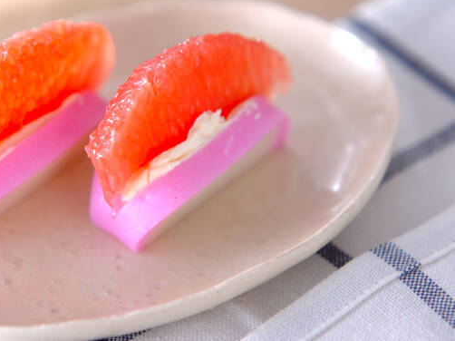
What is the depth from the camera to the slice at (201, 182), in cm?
55.7
